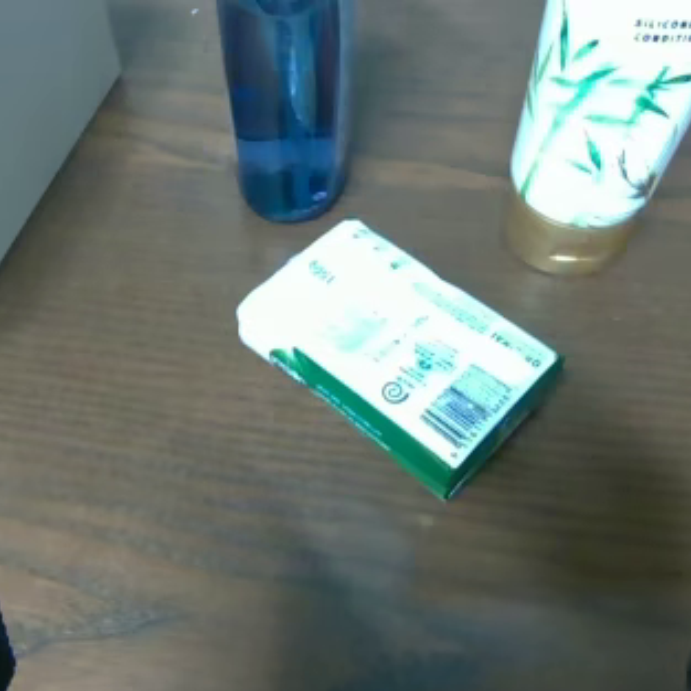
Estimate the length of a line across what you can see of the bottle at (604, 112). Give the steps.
Actual span ≈ 5.0 cm
Edges: (533, 74), (675, 150)
Span in pixels = √((675 − 533)² + (150 − 74)²) = 161 px
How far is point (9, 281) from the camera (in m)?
0.263
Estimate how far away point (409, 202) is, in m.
0.288
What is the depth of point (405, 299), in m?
0.227
